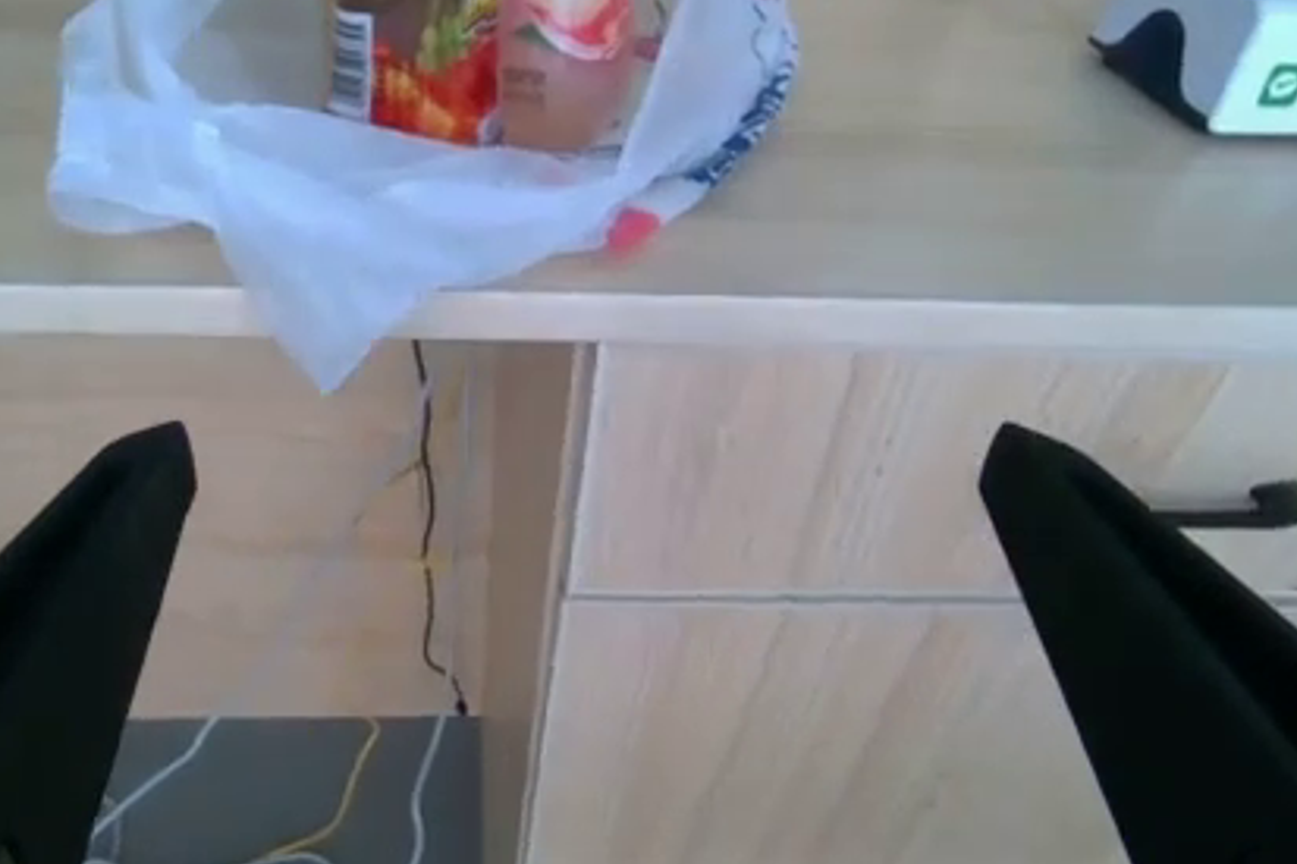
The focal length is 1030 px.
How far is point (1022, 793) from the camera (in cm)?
55.8
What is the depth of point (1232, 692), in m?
0.088
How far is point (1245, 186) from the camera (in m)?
0.413
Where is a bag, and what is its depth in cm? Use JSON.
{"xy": [334, 196], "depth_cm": 28.1}
